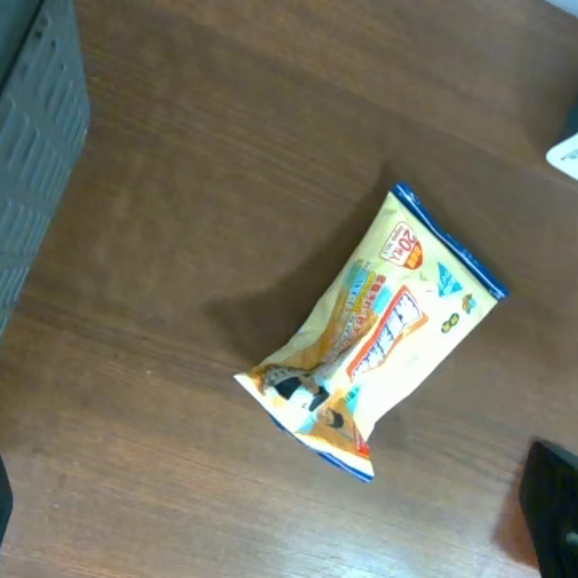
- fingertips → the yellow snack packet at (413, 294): 340 millimetres
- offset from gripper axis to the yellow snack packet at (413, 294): 113 millimetres right; 113 millimetres down
